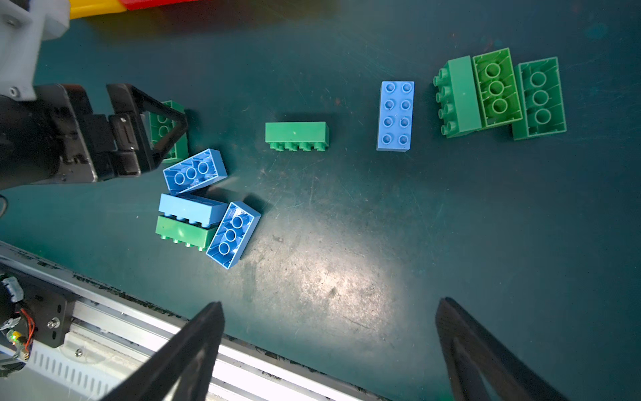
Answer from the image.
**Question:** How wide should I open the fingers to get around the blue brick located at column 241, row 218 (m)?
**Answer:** Approximately 0.038 metres.

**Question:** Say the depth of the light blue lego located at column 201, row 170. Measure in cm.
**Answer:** Approximately 25.6 centimetres.

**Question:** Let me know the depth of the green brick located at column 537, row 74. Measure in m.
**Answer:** Approximately 0.206 metres.

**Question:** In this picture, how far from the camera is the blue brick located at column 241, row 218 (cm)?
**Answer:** Approximately 24.7 centimetres.

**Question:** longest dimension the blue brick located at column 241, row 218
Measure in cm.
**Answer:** Approximately 6.9 centimetres.

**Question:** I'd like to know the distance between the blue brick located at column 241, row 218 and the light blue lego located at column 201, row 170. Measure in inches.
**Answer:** Approximately 2.8 inches.

